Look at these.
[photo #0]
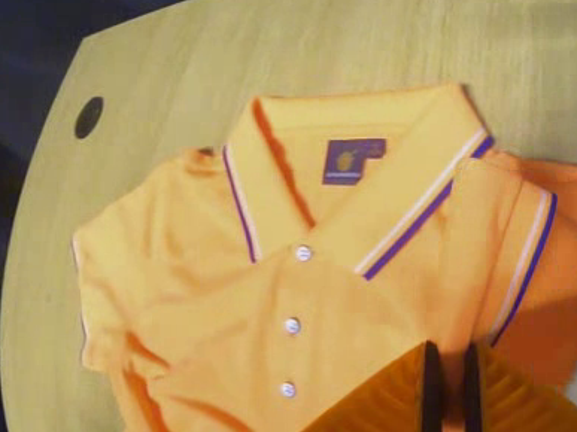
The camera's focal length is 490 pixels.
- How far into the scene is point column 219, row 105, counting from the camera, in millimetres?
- 372 mm
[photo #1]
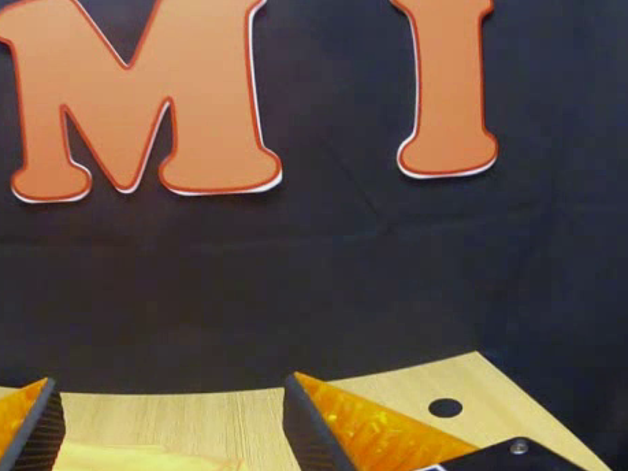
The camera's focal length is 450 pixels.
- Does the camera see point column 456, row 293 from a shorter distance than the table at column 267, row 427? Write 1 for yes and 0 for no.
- 0
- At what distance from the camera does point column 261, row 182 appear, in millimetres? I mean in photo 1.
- 533 mm
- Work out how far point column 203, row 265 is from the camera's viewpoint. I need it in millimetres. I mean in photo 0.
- 321 mm
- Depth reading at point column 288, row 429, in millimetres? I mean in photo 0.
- 254 mm
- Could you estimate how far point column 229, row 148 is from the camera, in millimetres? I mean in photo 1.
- 507 mm
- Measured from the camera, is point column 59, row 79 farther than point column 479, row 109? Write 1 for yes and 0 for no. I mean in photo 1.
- 0
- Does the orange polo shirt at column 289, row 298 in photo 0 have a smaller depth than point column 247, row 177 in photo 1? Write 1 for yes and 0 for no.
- 1
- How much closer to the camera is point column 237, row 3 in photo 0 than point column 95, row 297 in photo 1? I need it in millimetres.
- 145 mm
